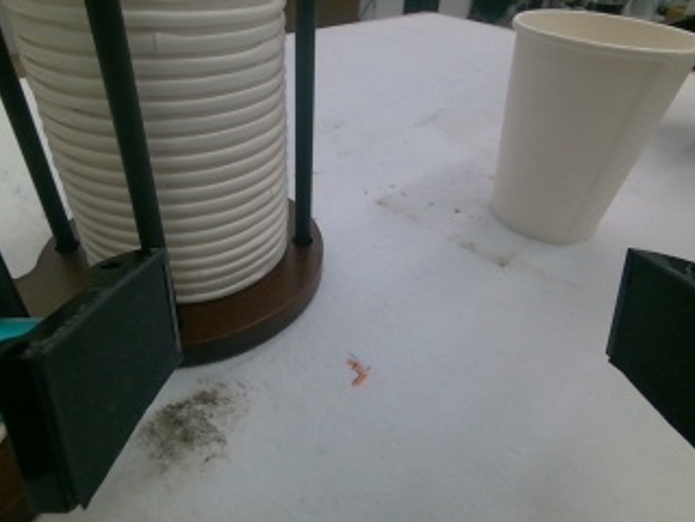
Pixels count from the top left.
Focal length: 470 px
<question>Can you see whether the cup at 587,120 or the surface at 659,212 is farther from the camera?</question>
<answer>the surface at 659,212</answer>
<question>Which one is closer up, the surface at 502,181 or the surface at 405,379?</question>
<answer>the surface at 405,379</answer>
<question>What is the distance between the camera and the surface at 570,170?</question>
<answer>0.201 m</answer>
<question>Which is nearer in depth, the surface at 14,249 or the surface at 620,235?</question>
<answer>the surface at 14,249</answer>
<question>How far is the surface at 422,244 from where the picture was taken?</question>
<answer>0.218 m</answer>
<question>Tell me the distance between the surface at 620,235 and the cup at 587,120.</question>
<answer>0.080 m</answer>
